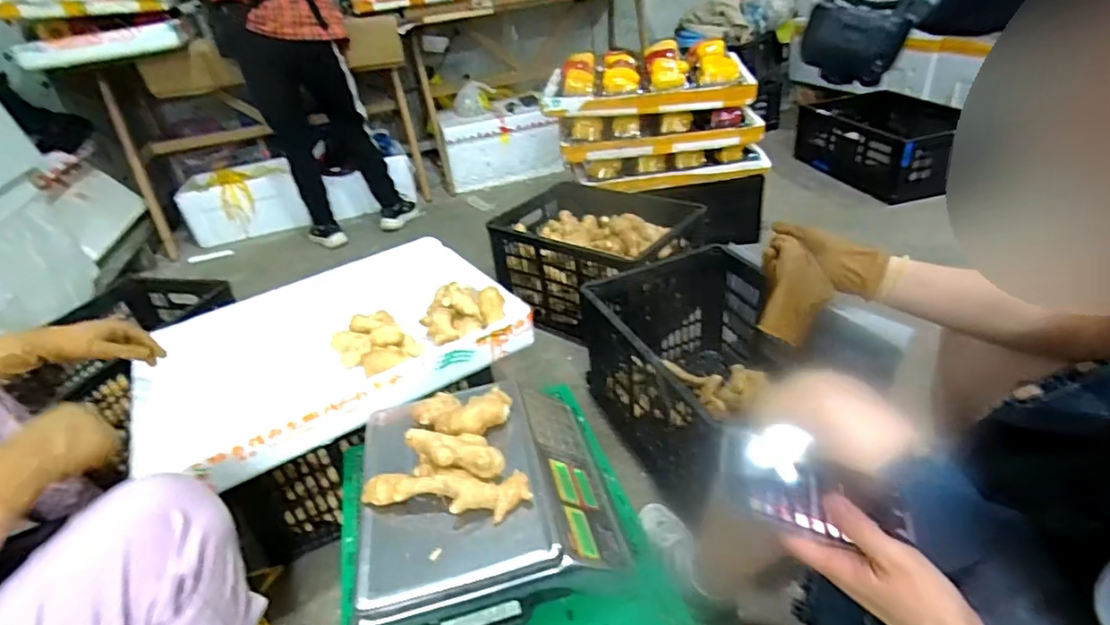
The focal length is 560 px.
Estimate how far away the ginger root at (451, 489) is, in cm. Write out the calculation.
Endpoints: (363, 487), (532, 499)
Actual size ~ 20.1 cm
Size in pixels = sqrt((532 - 363)**2 + (499 - 487)**2) = 169 px
Depth = focal length * actual size / size in pixels = 560 * 20.1 / 169 = 66.6 cm
